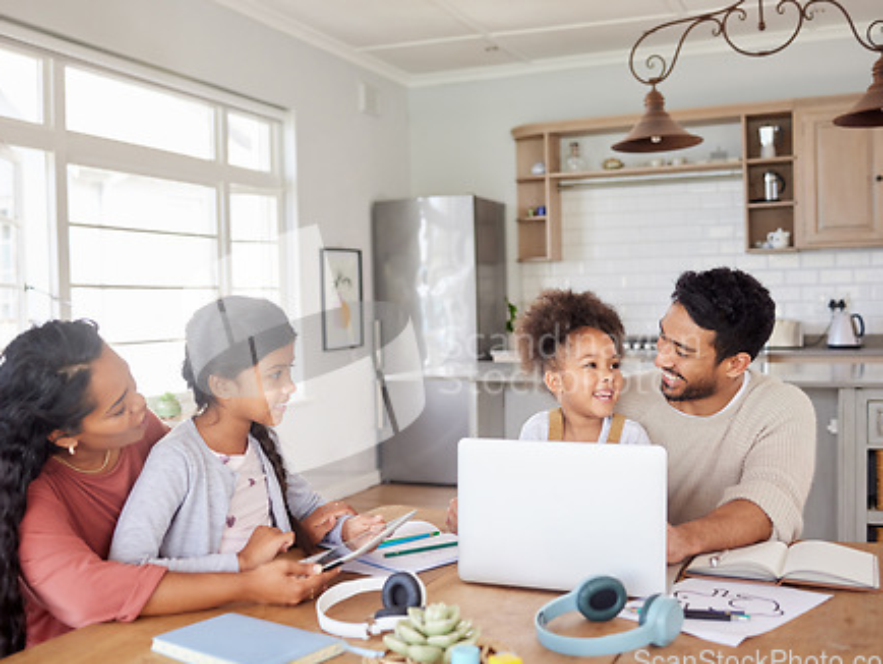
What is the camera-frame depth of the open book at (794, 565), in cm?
181.1
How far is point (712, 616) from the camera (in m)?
1.569
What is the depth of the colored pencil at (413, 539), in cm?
213.5
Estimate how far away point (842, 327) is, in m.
6.055
